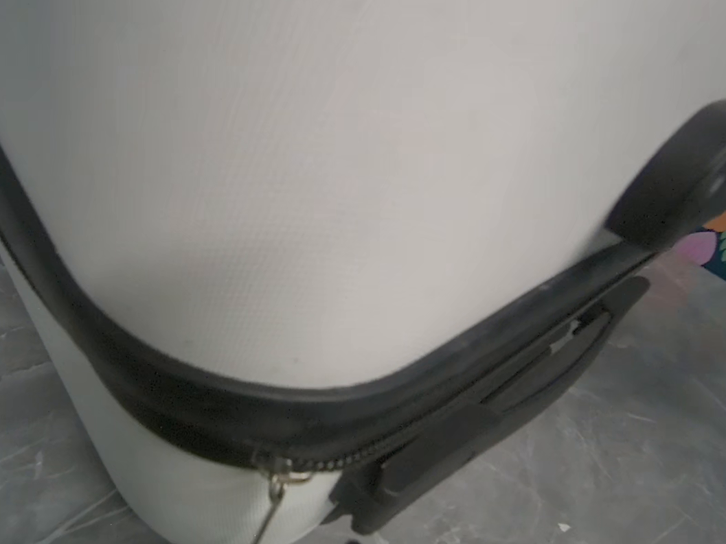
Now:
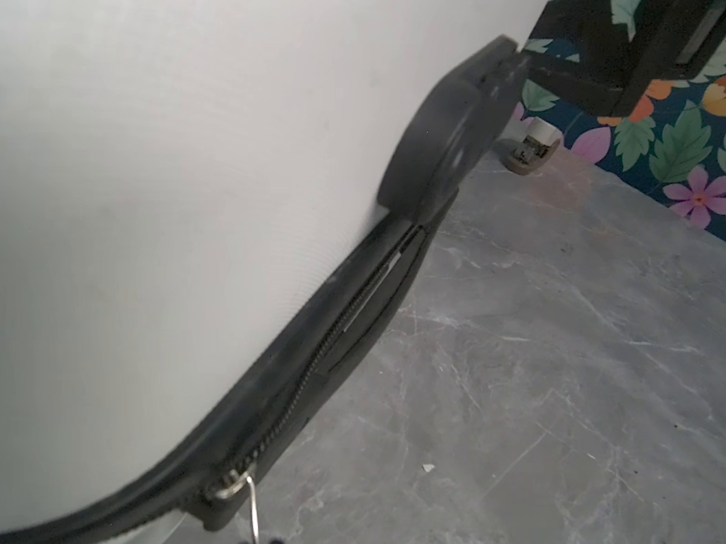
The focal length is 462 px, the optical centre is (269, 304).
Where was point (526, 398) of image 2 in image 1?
[658, 478]
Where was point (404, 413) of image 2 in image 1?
[533, 468]
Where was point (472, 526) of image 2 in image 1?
out of view
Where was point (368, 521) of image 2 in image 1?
out of view
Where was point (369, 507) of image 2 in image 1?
out of view
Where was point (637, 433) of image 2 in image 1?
out of view
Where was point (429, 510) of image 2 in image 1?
out of view
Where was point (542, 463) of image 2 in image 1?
out of view
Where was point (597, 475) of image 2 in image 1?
out of view
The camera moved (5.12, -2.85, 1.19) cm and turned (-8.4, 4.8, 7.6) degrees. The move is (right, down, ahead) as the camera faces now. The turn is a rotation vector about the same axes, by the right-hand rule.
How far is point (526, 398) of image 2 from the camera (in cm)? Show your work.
In image 1: (658, 478)
Lens distortion: small, but non-square pixels can throw off triangulation
Estimated depth ≈ 27.0 cm
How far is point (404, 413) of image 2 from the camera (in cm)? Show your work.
In image 1: (533, 468)
Lens distortion: small, but non-square pixels can throw off triangulation
Estimated depth ≈ 24.6 cm
